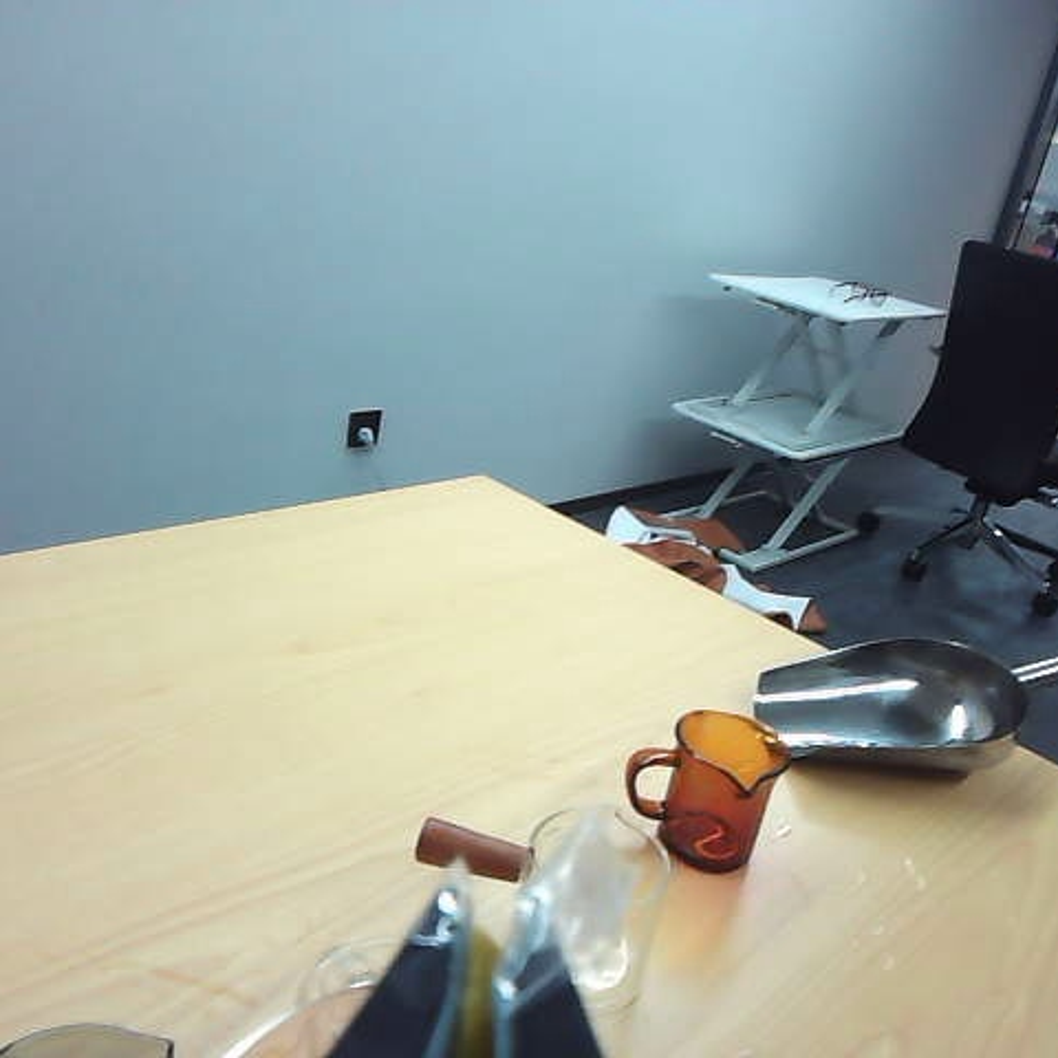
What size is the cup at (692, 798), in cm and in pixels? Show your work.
True size: about 7.3 cm
Opposite edges: (671, 849), (727, 715)
Apparent size = sqrt((727 - 671)^2 + (849 - 715)^2) = 145 px
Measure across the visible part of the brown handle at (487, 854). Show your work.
True size: about 4.7 cm
Opposite edges: (420, 837), (529, 865)
Apparent size = sqrt((529 - 420)^2 + (865 - 837)^2) = 113 px
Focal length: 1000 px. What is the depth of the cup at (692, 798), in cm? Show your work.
Depth = focal length * true size / apparent size = 1000 * 7.3 / 145 = 50.3 cm
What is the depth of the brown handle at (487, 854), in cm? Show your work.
Depth = focal length * true size / apparent size = 1000 * 4.7 / 113 = 41.6 cm
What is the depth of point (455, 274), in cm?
225.7
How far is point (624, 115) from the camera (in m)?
2.43
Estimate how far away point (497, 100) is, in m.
2.15
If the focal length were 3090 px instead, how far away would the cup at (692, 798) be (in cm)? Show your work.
Depth = focal length * true size / apparent size = 3090 * 7.3 / 145 = 155.6 cm
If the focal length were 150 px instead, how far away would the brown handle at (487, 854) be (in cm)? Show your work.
Depth = focal length * true size / apparent size = 150 * 4.7 / 113 = 6.2 cm
